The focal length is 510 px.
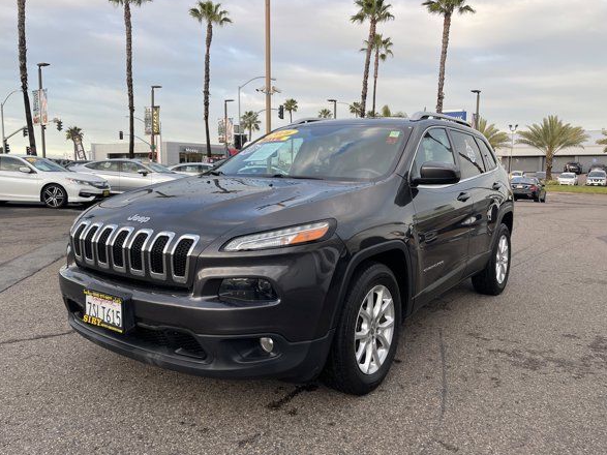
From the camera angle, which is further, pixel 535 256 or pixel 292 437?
pixel 535 256

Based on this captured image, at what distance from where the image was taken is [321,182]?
135 inches

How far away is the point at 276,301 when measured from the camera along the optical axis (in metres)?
2.49

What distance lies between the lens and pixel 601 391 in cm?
322

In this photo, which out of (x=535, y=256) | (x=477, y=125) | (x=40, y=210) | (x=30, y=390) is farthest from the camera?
(x=477, y=125)

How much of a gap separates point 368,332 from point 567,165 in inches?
2929

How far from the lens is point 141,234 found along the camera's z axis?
272cm

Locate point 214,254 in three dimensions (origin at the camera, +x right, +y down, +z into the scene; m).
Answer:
(-0.44, 0.14, 2.50)

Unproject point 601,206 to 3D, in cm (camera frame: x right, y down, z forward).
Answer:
(1252, -89, 2157)

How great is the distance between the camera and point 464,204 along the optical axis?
4.33 meters

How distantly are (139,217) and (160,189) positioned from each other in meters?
0.71

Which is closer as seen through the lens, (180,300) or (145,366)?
(180,300)

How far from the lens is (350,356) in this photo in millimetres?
2849

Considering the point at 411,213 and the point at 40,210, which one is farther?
the point at 40,210

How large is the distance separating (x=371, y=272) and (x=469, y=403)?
3.21 feet

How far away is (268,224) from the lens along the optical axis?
2.59 meters

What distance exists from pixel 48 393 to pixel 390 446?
6.72 feet

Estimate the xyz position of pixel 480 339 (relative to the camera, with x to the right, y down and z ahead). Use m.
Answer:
(1.43, 0.91, 4.13)

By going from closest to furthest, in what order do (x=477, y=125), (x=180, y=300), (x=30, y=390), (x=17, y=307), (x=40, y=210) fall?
1. (x=180, y=300)
2. (x=30, y=390)
3. (x=17, y=307)
4. (x=40, y=210)
5. (x=477, y=125)

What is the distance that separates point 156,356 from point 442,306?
10.5 ft

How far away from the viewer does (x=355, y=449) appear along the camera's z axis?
2.53 meters

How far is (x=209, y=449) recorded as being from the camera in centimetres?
251

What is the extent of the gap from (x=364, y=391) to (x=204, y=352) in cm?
103
